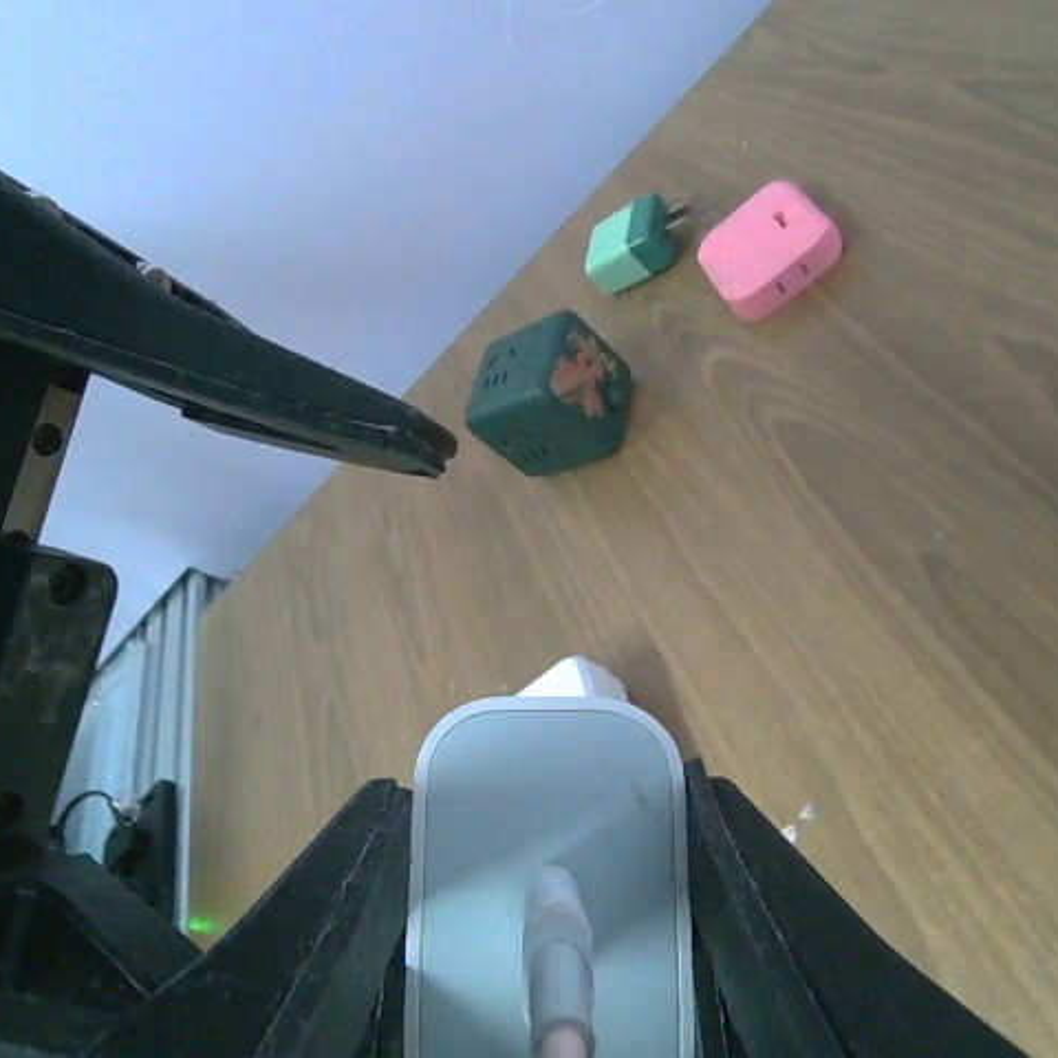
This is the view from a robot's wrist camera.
Quick check: width of the dark green cube seen at (x=547, y=397)? I need it in millimeters. Format: JSON
Answer: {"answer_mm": 81}
What gripper opening do I need for the small green plug seen at (x=631, y=245)? I need it in millimeters. Format: JSON
Answer: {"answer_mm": 50}
How wide is the pink plug seen at (x=768, y=247), so I know how far to open the claw? I need it in millimeters. Format: JSON
Answer: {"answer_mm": 56}
which is deeper the dark green cube seen at (x=547, y=397) or the small green plug seen at (x=631, y=245)
Format: JSON
Answer: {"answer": "small green plug"}
How far does the camera sit from the pink plug seen at (x=768, y=247)? I need it in millimeters. Format: JSON
Answer: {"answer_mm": 392}
